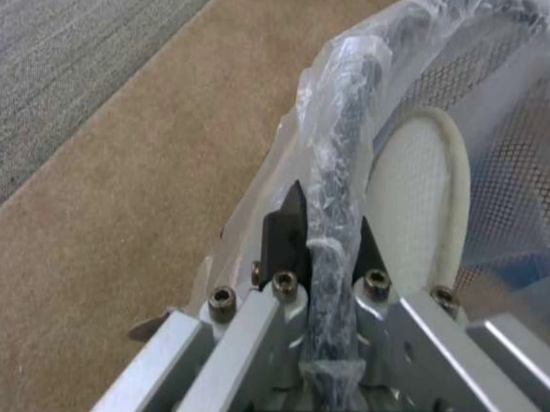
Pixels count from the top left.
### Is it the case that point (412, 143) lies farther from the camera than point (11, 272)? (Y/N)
N

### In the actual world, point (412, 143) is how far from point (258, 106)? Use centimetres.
47.2 cm

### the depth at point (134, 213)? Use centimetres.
44.9 cm

